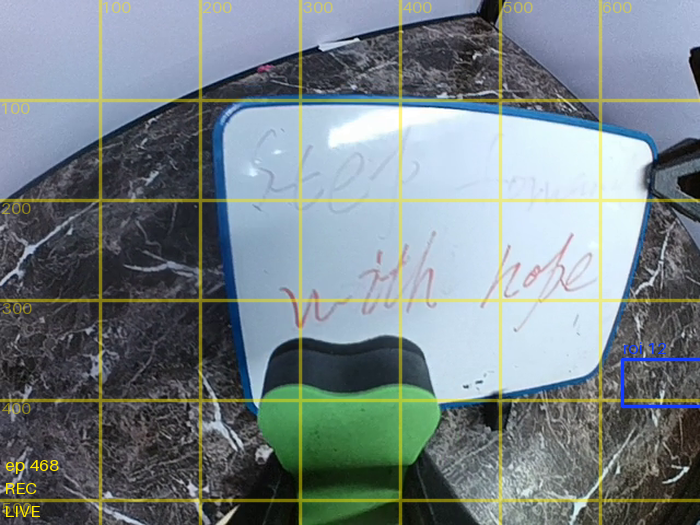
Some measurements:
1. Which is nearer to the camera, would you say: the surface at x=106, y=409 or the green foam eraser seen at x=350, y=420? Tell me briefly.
Closer: the green foam eraser seen at x=350, y=420
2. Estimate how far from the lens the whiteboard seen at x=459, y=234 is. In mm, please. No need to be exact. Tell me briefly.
It's 211 millimeters away.
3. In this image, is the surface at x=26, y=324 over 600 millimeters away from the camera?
no
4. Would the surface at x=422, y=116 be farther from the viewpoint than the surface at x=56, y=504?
no
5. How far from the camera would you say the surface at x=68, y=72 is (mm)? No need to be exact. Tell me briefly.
About 291 millimeters.
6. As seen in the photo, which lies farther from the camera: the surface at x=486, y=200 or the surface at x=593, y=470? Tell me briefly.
The surface at x=593, y=470 is farther.
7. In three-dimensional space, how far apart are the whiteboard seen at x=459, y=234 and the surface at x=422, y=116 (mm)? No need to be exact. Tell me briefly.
That's roughly 71 millimeters.
